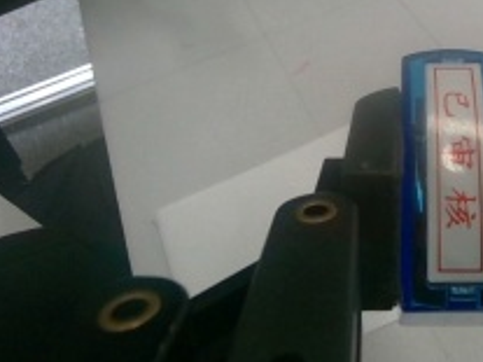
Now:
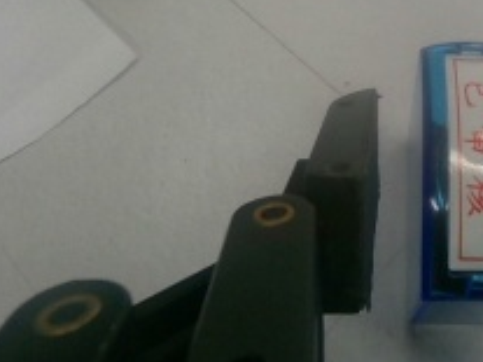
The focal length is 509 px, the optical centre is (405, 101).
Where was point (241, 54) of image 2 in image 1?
out of view
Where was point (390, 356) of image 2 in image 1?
out of view
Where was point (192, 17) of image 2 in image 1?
out of view
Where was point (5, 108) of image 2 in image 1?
hidden
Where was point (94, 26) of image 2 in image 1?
out of view
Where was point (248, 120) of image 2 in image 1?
out of view
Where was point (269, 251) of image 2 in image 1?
on the gripper
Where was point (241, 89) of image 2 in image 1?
out of view
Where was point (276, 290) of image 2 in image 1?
on the gripper
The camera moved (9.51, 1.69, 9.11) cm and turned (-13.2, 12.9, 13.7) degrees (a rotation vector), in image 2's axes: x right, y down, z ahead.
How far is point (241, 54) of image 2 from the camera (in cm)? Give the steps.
Match in image 1: out of view, so can't triangulate
Depth ~ 15.8 cm
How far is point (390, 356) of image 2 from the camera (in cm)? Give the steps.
Match in image 1: out of view, so can't triangulate
Depth ~ 12.2 cm
